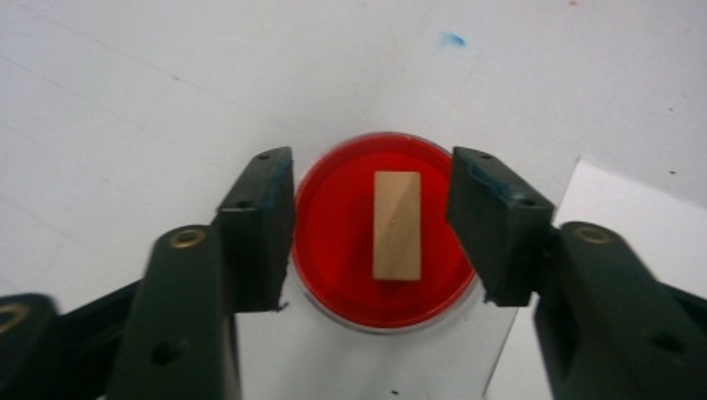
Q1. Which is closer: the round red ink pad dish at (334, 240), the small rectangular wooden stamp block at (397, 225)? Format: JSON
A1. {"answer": "small rectangular wooden stamp block"}

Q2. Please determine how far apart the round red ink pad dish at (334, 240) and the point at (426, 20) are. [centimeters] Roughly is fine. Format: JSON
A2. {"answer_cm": 12}

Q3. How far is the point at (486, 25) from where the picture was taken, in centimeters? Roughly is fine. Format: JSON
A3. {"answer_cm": 17}

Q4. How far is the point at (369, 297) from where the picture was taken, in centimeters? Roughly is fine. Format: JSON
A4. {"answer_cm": 13}

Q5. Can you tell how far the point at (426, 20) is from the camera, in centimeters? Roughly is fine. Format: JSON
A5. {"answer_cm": 18}

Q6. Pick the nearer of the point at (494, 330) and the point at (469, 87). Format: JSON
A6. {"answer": "point at (494, 330)"}

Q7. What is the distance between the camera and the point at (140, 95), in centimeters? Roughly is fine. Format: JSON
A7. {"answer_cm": 18}

